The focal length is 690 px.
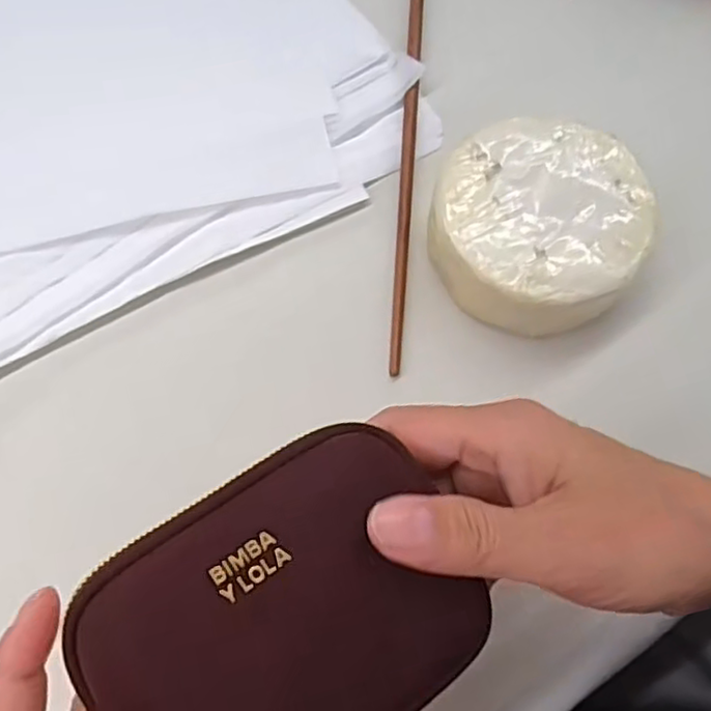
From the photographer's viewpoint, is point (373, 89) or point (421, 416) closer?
point (421, 416)

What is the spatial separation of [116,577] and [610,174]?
262 mm

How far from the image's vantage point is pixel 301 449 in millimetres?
207

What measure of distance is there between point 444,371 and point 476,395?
0.018 metres

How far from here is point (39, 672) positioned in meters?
0.195

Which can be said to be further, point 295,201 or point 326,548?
point 295,201

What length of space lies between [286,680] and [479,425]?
0.093 meters

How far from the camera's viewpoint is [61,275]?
12.62 inches

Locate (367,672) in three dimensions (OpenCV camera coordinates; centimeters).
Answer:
(0.3, 9.0, 19.4)

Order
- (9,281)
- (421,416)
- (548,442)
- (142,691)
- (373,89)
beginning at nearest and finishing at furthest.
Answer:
(142,691), (548,442), (421,416), (9,281), (373,89)

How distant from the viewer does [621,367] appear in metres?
0.324

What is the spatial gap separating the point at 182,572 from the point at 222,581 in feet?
0.039

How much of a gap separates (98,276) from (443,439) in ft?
0.634

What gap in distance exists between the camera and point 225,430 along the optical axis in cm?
32.4

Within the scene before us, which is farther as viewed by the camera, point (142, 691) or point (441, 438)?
point (441, 438)

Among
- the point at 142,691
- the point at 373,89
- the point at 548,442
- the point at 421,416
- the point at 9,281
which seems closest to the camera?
the point at 142,691

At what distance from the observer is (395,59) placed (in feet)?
1.215

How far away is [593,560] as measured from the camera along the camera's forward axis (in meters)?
0.188

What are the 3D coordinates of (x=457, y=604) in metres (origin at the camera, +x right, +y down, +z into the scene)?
(0.030, 0.073, 0.201)

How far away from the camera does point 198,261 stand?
327 mm

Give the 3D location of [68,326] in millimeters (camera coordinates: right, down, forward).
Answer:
(-133, -13, 316)

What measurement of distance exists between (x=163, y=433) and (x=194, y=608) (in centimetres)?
15.0

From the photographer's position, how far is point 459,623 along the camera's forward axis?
0.200 metres
